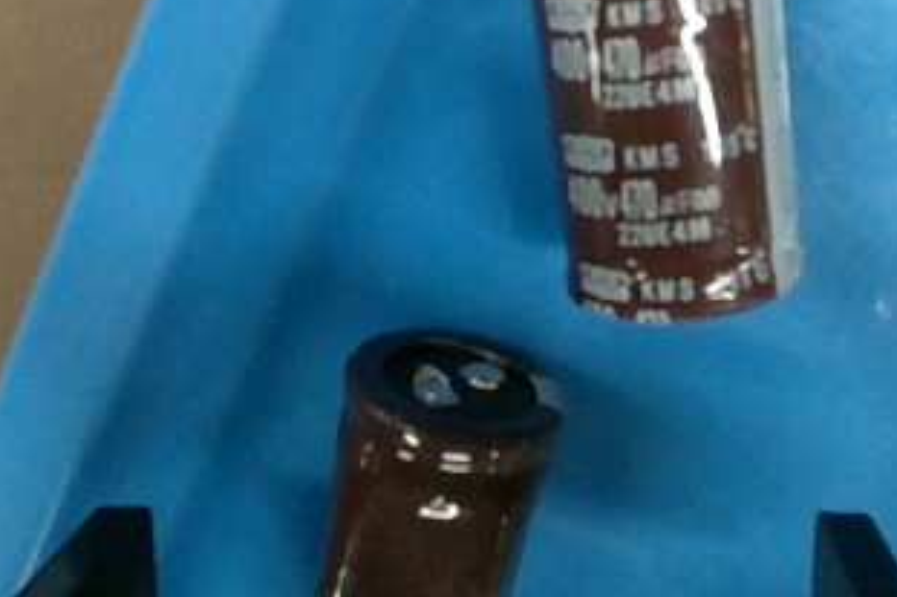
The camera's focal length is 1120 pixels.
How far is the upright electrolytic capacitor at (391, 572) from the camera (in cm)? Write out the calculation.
Real size ≈ 2.4 cm
Opposite edges: (323, 560), (508, 594)
Size in pixels = √((508 - 323)² + (594 - 560)²) = 188 px
Distance = focal length · real size / size in pixels = 1120 · 2.4 / 188 = 14.3 cm
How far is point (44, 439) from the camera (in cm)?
13.5
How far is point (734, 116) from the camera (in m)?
0.124
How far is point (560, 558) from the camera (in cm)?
17.1
